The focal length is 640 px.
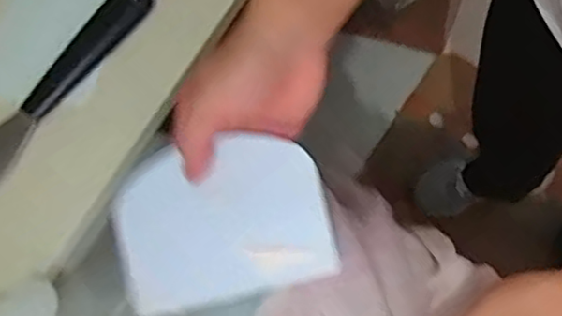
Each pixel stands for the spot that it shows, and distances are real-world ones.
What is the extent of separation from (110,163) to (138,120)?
1.37 inches

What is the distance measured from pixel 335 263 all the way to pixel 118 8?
245 millimetres

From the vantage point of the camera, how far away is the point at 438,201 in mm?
1190

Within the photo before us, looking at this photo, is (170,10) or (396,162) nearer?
(170,10)

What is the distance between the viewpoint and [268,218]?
0.386 m

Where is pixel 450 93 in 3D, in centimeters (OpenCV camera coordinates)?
(34.7, -13.3, 127.4)

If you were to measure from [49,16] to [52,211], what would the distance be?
0.136m

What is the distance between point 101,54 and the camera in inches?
18.55

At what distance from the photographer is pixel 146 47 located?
0.473m

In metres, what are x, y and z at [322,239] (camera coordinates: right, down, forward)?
(0.025, 0.048, 0.376)

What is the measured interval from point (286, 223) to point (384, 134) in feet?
3.053

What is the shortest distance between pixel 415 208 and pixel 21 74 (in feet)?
2.820

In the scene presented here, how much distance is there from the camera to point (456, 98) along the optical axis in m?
1.267

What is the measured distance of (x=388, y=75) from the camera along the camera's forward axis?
128.1 centimetres

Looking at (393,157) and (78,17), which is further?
(393,157)

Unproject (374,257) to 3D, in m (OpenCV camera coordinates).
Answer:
(0.062, 0.065, 0.415)

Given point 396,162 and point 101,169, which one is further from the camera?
point 396,162

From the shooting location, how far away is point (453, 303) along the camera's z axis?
0.376 meters

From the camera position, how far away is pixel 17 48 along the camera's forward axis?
0.467 m

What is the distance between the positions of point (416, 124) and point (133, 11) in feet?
2.892

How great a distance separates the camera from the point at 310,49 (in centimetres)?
37.0
